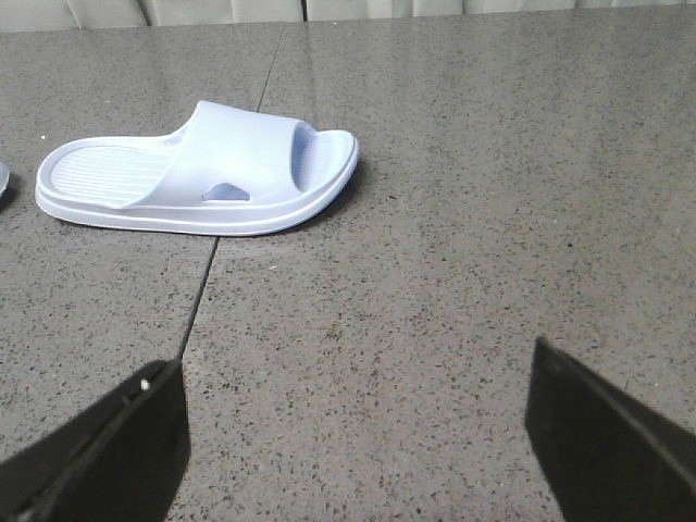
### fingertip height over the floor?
The tips are 5.6 inches up.

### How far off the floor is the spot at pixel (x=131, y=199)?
It's 1.0 inches up.

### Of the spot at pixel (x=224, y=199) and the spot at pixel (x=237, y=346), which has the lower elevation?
The spot at pixel (x=237, y=346) is lower.

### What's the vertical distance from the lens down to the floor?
The camera is at 9.7 inches.

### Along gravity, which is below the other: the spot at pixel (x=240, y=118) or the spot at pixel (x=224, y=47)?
The spot at pixel (x=224, y=47) is lower.

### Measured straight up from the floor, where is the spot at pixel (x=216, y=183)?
Its height is 1.4 inches.

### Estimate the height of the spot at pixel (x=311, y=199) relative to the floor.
Its height is 0.8 inches.

